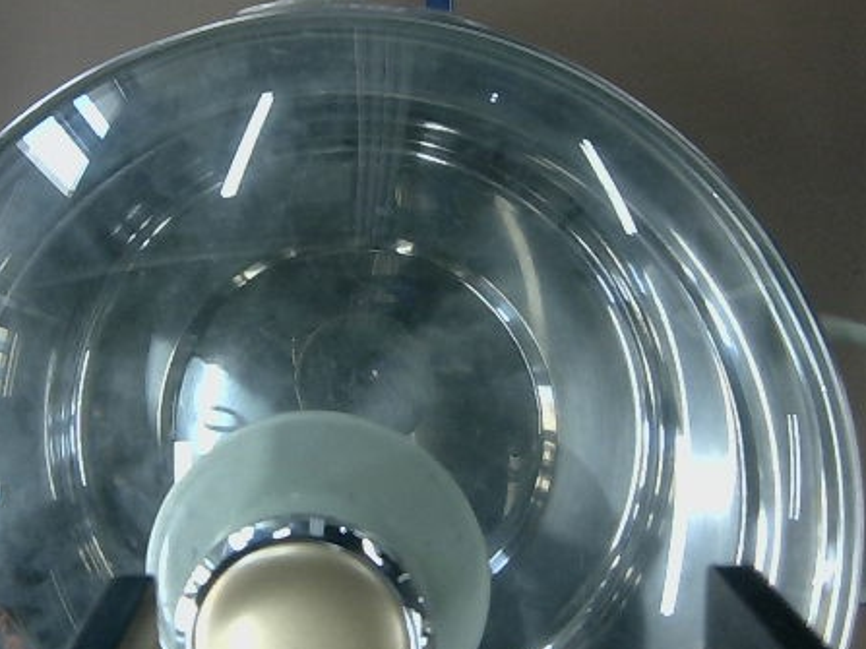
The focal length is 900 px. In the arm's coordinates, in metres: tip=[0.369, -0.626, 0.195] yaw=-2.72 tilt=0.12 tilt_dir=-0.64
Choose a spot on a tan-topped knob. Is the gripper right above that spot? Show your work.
Tan-topped knob: at (299, 634)
Spot straight below the gripper: (425, 590)
Error right in the image: about -0.020 m
Error up in the image: about -0.004 m
Image right, in the arm's axes = (cos(yaw), sin(yaw)) = (cos(-2.72), sin(-2.72)) = (-0.912, -0.409)
Image up, in the arm's axes = (-sin(yaw), cos(yaw)) = (0.409, -0.912)
Move = error right * image right + error up * image up = -0.020 * (-0.912, -0.409) + (-0.004) * (0.409, -0.912) = (0.017, 0.012) m
Goal = tip + move = (0.369, -0.626) + (0.017, 0.012) = (0.386, -0.614) m
Distance to move = sqrt(0.017^2 + 0.012^2) = 0.021 m
Lined up (within 0.02 m)? 0.021 >= 0.02, so no
